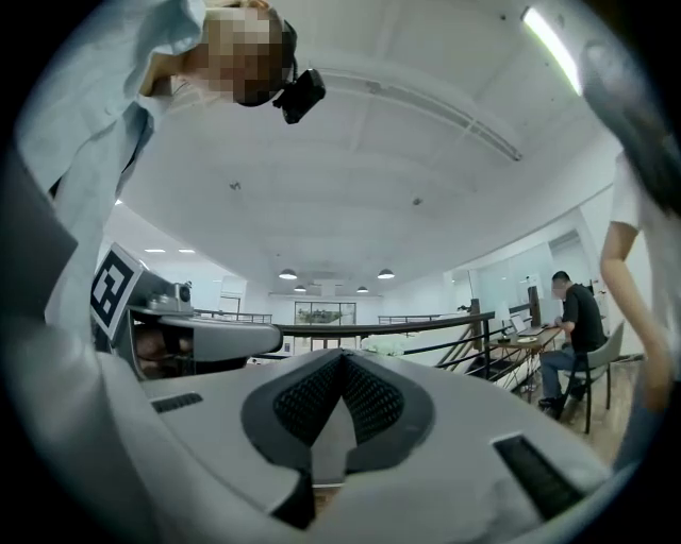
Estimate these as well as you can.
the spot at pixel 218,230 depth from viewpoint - 3.14 meters
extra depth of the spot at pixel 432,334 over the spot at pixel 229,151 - 0.79 meters
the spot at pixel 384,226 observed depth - 4.49 meters
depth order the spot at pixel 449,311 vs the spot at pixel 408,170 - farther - the spot at pixel 449,311
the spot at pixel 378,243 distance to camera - 5.43 meters
